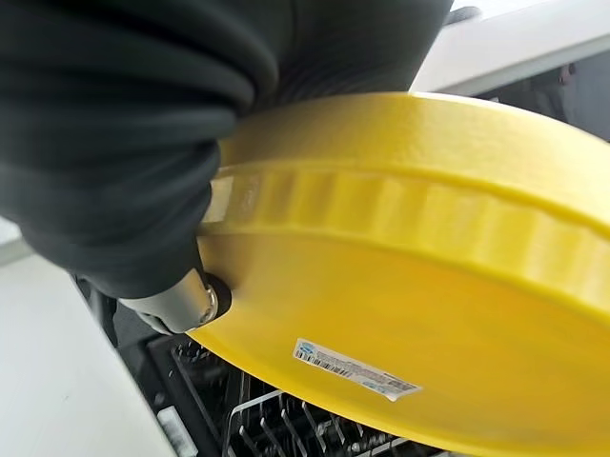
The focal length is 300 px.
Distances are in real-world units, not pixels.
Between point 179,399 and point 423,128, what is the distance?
0.347m

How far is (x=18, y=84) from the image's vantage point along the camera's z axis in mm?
42

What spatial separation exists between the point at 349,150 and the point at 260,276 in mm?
68

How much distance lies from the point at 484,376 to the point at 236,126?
151mm

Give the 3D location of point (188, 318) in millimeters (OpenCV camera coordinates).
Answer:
(-34, 26, 102)

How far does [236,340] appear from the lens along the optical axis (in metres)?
0.174

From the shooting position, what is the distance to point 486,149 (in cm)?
6.1

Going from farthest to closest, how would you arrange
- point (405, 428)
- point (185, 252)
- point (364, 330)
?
point (405, 428), point (364, 330), point (185, 252)

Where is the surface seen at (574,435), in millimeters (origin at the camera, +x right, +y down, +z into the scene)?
(139, 95, 144)

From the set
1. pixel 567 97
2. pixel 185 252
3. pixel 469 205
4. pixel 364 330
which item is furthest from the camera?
pixel 567 97

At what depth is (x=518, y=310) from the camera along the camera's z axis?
95mm

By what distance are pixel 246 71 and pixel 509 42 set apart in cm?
27.2

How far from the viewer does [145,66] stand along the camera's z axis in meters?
0.047

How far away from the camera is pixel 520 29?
0.749ft

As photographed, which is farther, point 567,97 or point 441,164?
point 567,97

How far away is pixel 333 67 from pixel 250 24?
0.028 metres

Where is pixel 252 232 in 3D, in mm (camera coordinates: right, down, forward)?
(-9, -2, 74)

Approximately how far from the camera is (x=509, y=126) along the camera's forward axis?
0.063 meters

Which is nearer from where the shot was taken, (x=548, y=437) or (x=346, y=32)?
(x=346, y=32)

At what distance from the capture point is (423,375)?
15.6 cm

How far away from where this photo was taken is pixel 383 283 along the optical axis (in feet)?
0.344

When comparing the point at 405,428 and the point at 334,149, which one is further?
the point at 405,428

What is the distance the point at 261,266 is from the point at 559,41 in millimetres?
302
